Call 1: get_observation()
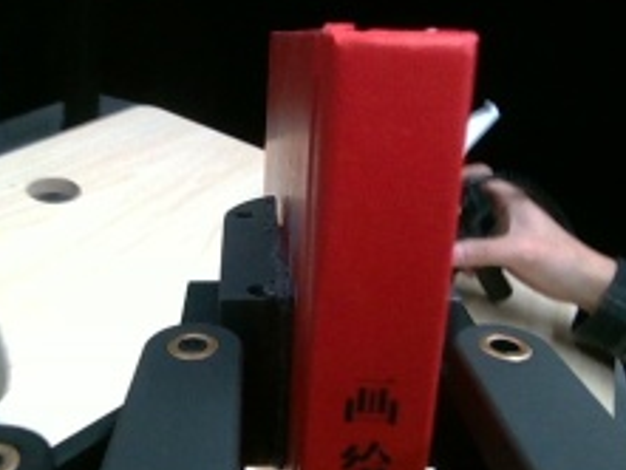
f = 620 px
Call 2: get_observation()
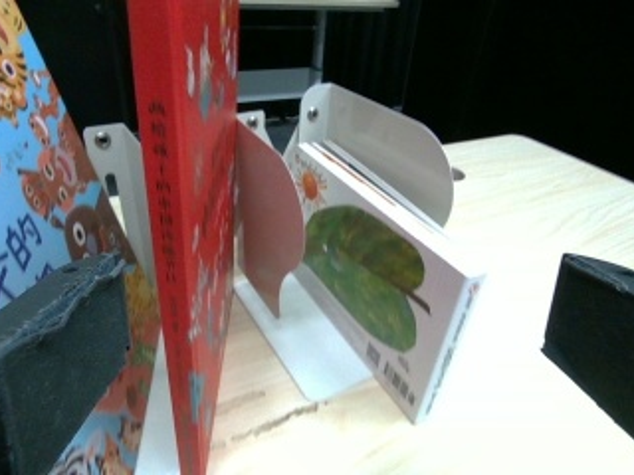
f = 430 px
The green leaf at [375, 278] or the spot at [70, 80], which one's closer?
The green leaf at [375, 278]

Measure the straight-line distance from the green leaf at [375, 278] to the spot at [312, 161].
~9.8 centimeters

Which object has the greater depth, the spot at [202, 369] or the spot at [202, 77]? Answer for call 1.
The spot at [202, 77]

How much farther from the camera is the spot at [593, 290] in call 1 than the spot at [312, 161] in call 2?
19.4 centimeters

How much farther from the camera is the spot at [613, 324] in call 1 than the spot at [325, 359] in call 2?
18.6 centimeters

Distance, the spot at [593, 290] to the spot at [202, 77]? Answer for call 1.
~143.5 centimeters

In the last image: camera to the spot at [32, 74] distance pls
~20.8 centimeters

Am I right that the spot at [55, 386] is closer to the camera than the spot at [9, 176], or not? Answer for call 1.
Yes

